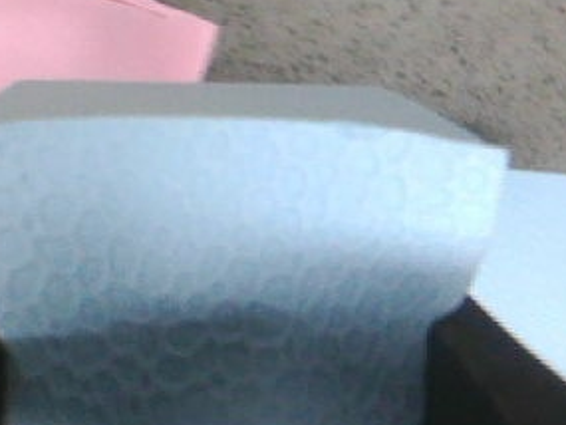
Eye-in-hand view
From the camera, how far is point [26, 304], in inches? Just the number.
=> 4.0
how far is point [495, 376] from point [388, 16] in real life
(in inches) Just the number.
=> 9.5
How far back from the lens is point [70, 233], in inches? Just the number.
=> 3.9
